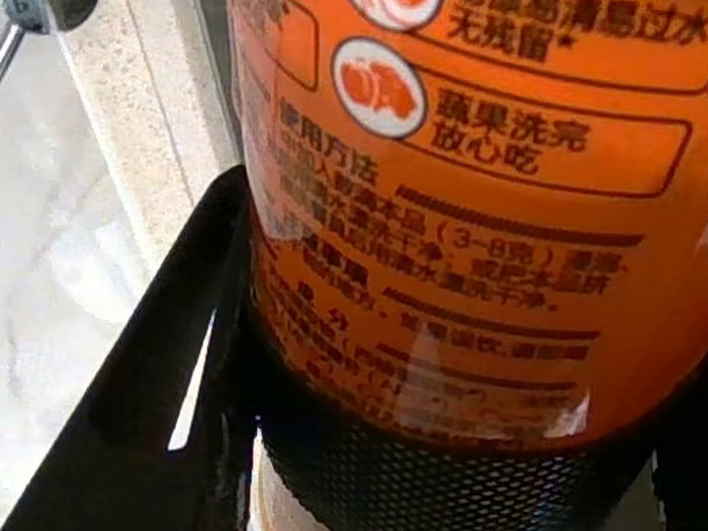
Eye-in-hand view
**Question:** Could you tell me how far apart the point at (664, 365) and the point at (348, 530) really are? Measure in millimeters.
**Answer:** ~36 mm

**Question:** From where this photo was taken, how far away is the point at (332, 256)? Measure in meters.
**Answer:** ~0.068 m

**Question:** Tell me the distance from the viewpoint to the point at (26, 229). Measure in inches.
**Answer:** ~23.6 in

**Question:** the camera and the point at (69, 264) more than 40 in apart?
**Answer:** no

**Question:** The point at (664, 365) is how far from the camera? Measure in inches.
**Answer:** ~2.9 in

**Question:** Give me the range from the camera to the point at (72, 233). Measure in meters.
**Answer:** ~0.623 m

